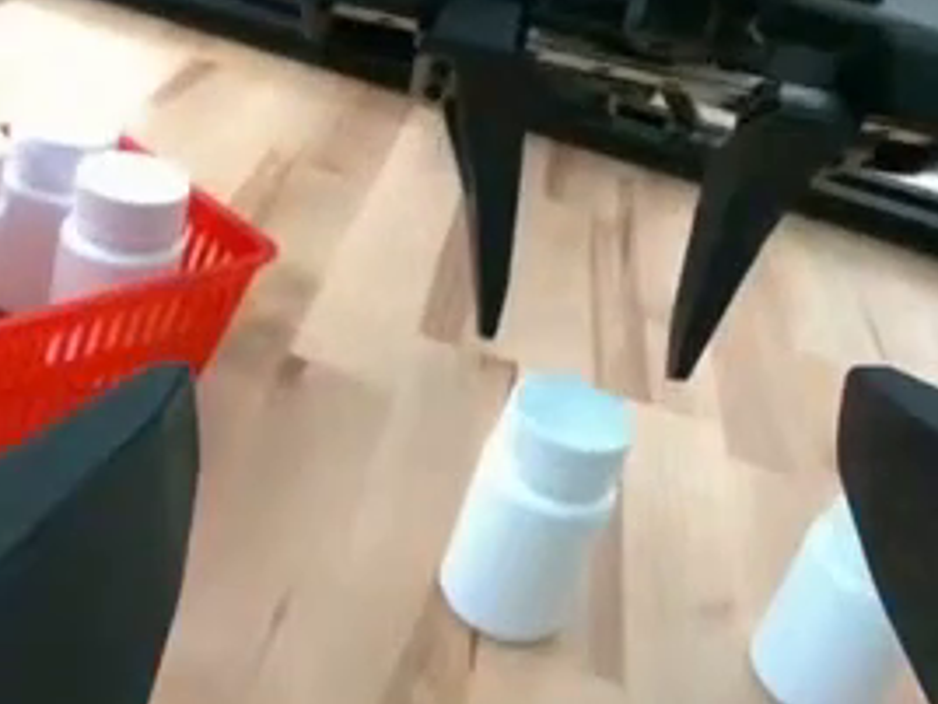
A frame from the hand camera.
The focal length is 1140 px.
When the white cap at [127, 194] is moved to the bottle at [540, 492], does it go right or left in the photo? right
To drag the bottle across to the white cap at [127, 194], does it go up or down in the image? up
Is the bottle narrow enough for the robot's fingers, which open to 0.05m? Yes.
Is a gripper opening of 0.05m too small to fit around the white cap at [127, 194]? No.
